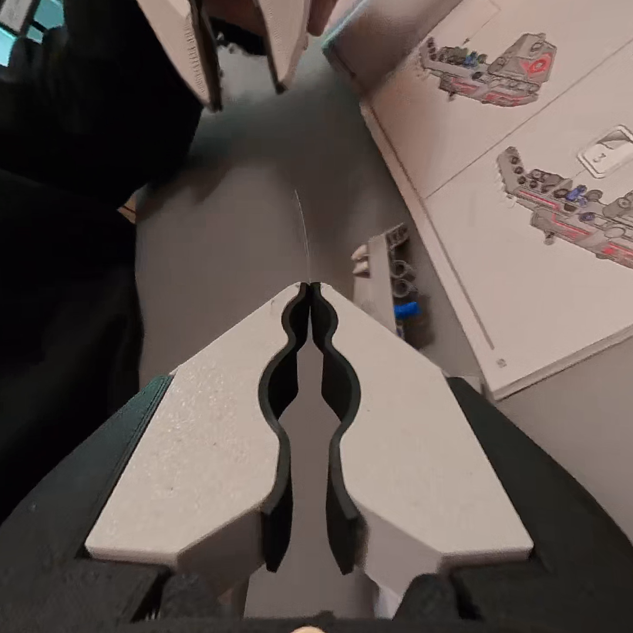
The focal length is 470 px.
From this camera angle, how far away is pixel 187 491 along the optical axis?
71 mm

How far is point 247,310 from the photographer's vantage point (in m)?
0.283

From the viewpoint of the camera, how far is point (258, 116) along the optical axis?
36.3 cm

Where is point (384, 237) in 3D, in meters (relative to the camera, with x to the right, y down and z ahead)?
(0.027, -0.032, 0.192)

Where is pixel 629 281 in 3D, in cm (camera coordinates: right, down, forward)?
(9.5, -1.0, 14.7)

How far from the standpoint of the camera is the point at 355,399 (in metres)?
0.090

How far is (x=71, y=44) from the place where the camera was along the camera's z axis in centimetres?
33.2

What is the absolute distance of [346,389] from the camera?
0.323 feet

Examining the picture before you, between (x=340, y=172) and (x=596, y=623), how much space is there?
24.4cm

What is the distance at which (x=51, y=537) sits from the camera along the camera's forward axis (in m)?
0.064

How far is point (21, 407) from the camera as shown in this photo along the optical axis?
0.309 m

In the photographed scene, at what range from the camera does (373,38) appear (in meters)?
0.260

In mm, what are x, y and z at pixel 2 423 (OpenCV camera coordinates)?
(-200, 68, 295)
